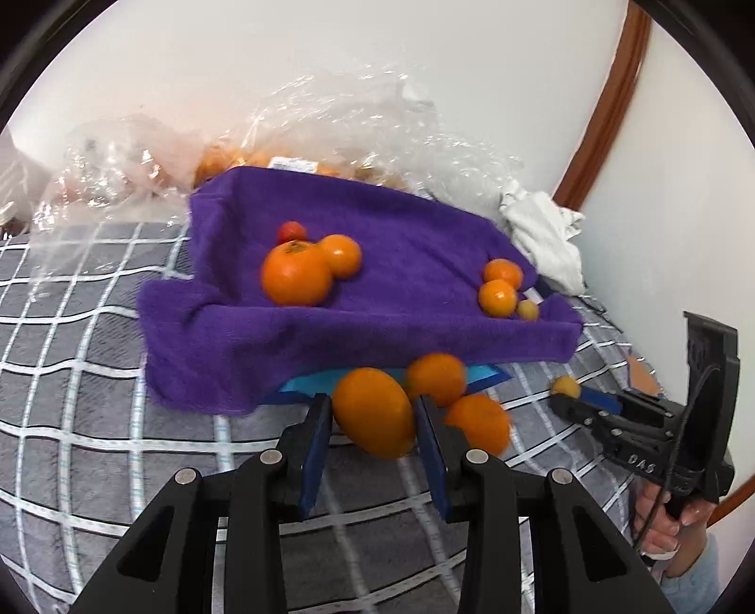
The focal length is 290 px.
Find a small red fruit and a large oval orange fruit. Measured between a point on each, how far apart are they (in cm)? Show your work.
Small red fruit: at (292, 231), depth ≈ 20.0 cm
Large oval orange fruit: at (371, 405), depth ≈ 10.7 cm
Gap in the image plane ≈ 11.6 cm
Depth gap = 20.0 - 10.7 = 9.3 cm
Total distance = √(gap in the image plane² + depth gap²) = √(11.6² + 9.3²) = 14.9 cm
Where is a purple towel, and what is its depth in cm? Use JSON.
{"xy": [221, 346], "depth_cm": 10.6}
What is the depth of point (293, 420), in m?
0.127
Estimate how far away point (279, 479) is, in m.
0.071
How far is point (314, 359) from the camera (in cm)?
13.9
